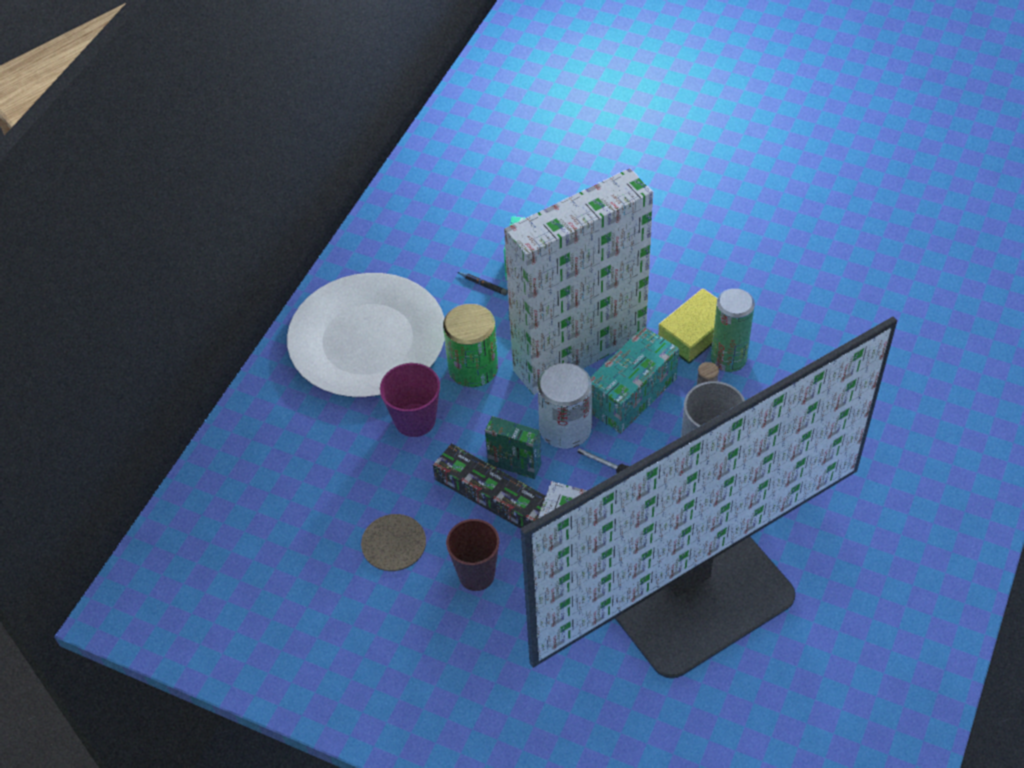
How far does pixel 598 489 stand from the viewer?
1.569 meters

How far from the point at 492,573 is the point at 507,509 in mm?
100

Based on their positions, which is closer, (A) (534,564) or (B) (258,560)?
(A) (534,564)

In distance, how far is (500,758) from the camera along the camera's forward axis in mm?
1809

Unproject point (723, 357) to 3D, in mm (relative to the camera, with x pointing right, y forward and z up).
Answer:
(305, 2122, 38)

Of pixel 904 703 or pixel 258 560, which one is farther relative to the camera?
pixel 258 560

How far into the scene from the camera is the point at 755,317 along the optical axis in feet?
7.253

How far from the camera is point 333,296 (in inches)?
88.67

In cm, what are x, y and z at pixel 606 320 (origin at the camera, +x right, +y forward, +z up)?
(13.6, 210.9, 9.1)

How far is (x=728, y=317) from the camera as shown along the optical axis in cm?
205.0

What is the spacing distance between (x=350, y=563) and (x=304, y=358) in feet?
1.161

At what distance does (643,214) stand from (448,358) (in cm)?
36.1

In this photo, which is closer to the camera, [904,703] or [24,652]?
[904,703]

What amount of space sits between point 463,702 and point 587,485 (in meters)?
0.362

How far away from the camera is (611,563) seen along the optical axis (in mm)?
1710

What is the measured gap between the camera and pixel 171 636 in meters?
1.928

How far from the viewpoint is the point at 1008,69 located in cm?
251.6

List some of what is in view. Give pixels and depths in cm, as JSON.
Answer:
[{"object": "box", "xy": [488, 486], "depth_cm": 200.2}, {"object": "can", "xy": [471, 345], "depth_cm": 206.9}]
